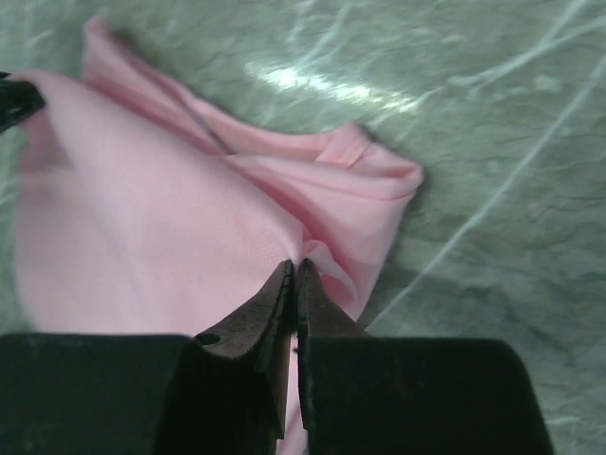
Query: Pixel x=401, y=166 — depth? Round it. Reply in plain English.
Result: In this image, the depth of pixel x=401, y=166 is roughly 6 inches.
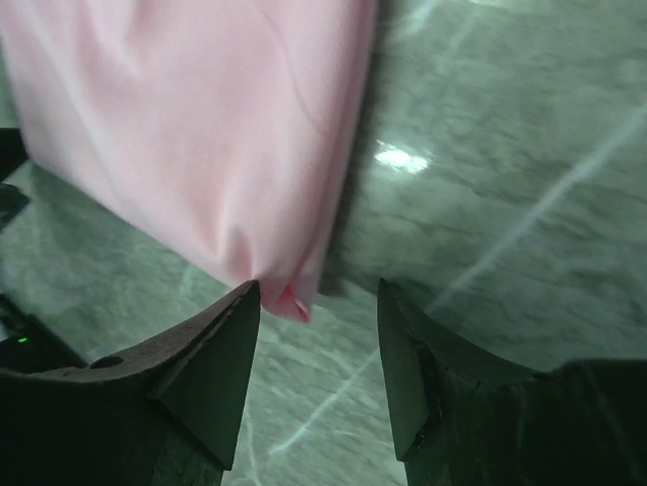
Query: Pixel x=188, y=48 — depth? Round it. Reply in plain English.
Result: In this image, the depth of pixel x=188, y=48 is roughly 6 inches.
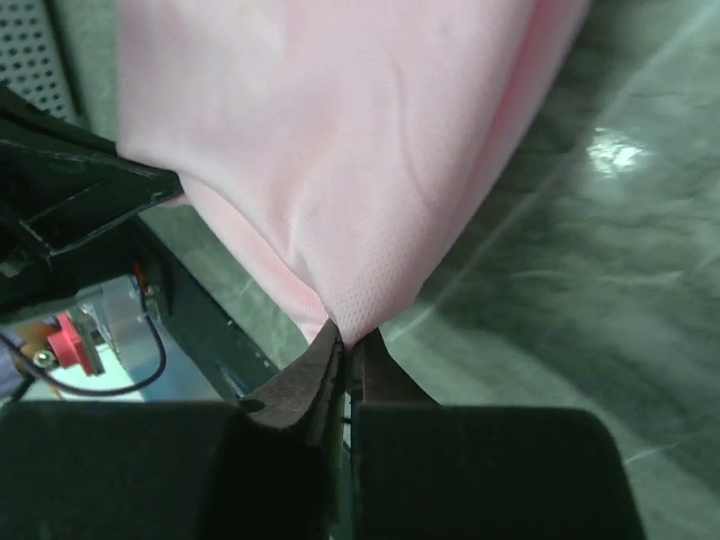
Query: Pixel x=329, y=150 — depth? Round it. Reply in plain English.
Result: In this image, the depth of pixel x=329, y=150 is roughly 6 inches.
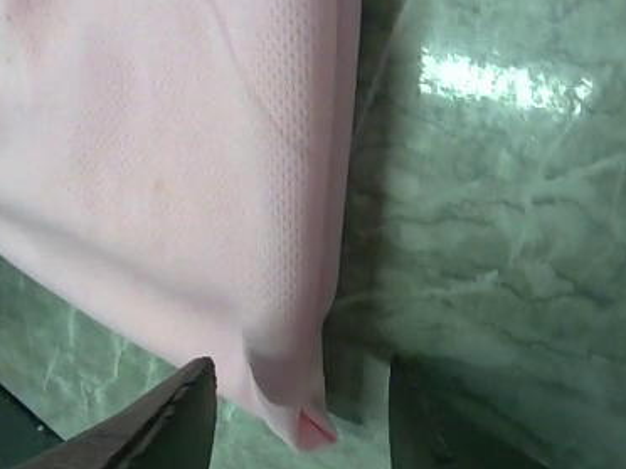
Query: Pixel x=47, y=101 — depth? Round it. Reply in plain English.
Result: In this image, the depth of pixel x=47, y=101 is roughly 7 inches.
